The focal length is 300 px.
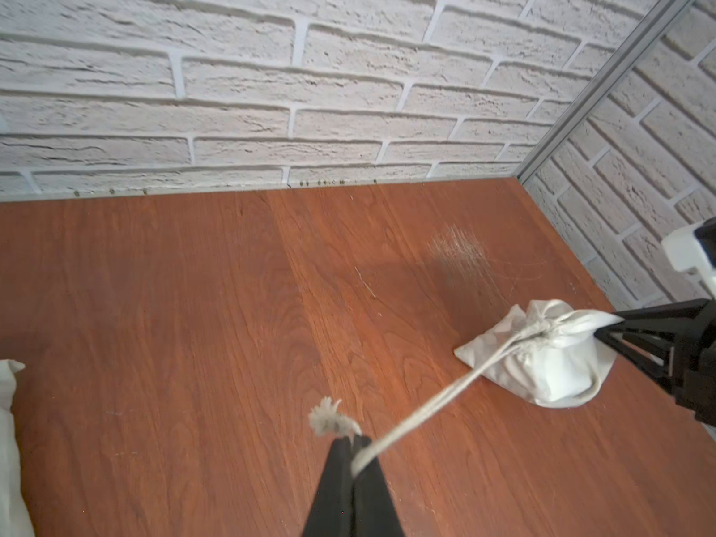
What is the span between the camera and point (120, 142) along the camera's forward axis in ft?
1.201

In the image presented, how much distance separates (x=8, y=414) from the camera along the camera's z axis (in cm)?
22.7

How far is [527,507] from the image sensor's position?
1.125ft

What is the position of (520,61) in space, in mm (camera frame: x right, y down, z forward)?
(254, -305, 487)

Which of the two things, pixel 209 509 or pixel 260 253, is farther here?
pixel 260 253

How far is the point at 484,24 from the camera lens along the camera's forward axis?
16.46 inches

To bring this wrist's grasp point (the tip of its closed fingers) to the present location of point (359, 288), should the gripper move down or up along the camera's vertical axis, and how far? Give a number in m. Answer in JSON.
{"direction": "up", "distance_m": 0.025}

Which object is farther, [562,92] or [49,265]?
[562,92]

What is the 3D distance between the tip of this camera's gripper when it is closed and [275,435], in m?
0.253

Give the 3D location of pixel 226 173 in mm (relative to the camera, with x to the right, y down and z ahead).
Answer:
(-197, -132, 450)

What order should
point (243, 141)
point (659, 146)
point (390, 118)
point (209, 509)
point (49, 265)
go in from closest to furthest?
point (209, 509), point (49, 265), point (243, 141), point (390, 118), point (659, 146)

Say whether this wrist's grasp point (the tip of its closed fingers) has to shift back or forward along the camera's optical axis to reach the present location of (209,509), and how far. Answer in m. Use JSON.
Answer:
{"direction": "forward", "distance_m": 0.167}

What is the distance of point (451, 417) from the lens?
37.1 cm

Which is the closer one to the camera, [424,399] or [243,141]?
[424,399]

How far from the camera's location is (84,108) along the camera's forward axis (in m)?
0.327

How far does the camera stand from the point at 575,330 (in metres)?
0.310

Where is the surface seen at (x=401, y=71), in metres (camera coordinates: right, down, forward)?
(0.059, -0.256, 0.429)

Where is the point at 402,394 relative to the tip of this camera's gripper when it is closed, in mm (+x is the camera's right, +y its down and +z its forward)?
(56, 93, 275)

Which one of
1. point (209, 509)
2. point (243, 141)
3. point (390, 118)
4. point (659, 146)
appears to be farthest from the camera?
point (659, 146)

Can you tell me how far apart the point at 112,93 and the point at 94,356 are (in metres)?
0.261

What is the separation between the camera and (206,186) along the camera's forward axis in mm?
453

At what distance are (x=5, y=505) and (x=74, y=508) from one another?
0.171ft

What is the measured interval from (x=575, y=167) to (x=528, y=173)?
101 millimetres

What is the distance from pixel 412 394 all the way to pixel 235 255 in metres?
0.284

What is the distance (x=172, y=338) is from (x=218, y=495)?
154 mm

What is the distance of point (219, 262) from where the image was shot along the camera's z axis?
388mm

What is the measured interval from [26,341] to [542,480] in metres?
0.582
